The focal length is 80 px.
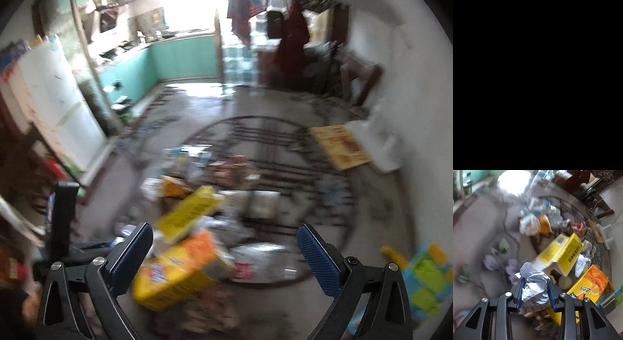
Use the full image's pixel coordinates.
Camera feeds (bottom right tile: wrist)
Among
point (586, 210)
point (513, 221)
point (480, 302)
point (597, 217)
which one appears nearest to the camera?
point (480, 302)

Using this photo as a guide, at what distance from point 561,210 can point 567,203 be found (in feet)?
0.389

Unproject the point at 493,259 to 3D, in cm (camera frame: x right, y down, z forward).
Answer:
(-9.0, 0.9, 14.4)

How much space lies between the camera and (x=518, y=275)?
0.124m

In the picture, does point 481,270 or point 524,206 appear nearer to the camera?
point 481,270

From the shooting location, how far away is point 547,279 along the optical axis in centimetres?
11.2

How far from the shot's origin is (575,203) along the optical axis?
405 millimetres

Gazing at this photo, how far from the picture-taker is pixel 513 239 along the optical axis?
0.571 feet

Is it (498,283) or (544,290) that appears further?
(498,283)

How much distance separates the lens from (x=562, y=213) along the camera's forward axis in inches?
11.27

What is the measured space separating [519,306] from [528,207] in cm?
21.4

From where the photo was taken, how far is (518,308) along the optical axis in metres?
0.063

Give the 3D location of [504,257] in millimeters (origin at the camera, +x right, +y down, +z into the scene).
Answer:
(-69, 5, 155)

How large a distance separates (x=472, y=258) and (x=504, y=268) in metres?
0.077

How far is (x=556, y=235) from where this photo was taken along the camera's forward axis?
0.736 ft

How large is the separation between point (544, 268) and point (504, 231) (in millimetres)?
124

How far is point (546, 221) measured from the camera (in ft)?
0.509
